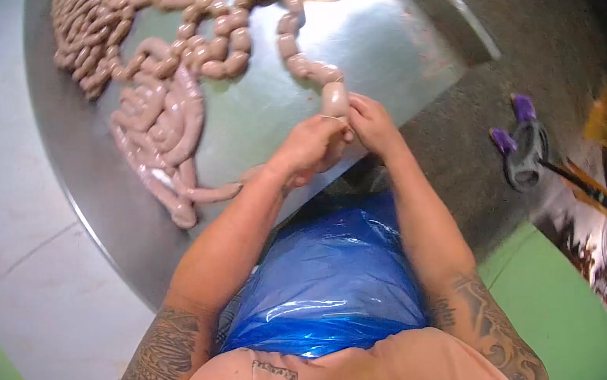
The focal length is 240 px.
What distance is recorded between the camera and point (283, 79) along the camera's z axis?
17.78 inches

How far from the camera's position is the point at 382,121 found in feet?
1.09

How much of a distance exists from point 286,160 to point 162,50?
0.47 m

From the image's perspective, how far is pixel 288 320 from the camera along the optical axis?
0.766 ft

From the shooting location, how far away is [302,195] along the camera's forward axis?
0.54m

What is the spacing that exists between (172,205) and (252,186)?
41.1 cm

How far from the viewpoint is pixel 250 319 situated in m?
0.23

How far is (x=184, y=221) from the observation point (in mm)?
590

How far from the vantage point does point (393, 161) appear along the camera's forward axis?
13.54 inches

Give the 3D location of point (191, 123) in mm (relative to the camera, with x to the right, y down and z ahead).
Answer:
(-260, -154, 497)

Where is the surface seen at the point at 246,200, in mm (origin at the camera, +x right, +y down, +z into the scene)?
(-72, 13, 297)

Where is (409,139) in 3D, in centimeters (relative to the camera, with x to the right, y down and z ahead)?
(59.2, -27.6, 121.8)

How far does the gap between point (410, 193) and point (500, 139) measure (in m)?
1.27

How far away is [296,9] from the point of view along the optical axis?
0.37 metres

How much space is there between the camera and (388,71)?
41.1 cm
